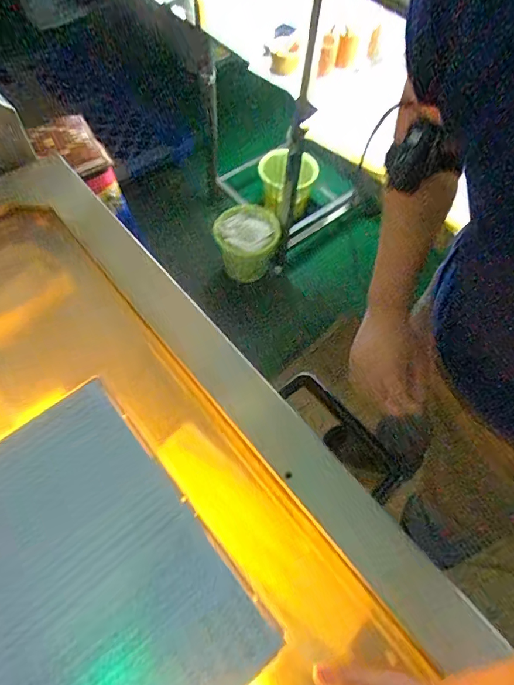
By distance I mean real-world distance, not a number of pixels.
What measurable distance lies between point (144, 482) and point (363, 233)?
1792mm

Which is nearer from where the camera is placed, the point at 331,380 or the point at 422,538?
the point at 422,538

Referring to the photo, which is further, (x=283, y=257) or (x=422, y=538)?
(x=283, y=257)

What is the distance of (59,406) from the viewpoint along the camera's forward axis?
568 mm

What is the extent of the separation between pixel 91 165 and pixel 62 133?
13.6 centimetres

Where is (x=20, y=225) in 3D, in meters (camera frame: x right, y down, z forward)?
(-0.425, -0.211, 0.753)

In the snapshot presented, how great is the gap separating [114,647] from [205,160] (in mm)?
2067

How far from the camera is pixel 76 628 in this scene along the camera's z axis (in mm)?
453

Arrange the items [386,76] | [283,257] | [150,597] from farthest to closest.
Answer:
1. [283,257]
2. [386,76]
3. [150,597]

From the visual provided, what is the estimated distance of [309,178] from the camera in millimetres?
1808

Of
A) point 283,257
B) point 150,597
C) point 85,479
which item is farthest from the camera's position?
point 283,257

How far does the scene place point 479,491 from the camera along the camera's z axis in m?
0.482

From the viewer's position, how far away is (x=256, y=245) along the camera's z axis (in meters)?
1.756

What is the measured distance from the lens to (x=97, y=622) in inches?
17.99

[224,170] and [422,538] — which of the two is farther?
[224,170]

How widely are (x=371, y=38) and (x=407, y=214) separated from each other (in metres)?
1.115

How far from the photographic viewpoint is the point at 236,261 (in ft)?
5.787

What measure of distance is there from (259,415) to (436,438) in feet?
1.552

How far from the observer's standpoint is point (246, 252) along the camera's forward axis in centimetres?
175.0

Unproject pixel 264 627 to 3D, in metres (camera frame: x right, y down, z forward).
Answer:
(0.008, 0.313, 0.460)

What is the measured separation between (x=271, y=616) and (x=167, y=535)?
0.490ft

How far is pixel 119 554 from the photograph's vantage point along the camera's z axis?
49.3cm

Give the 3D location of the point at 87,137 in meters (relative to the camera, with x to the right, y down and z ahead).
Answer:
(-0.656, -0.792, 1.620)
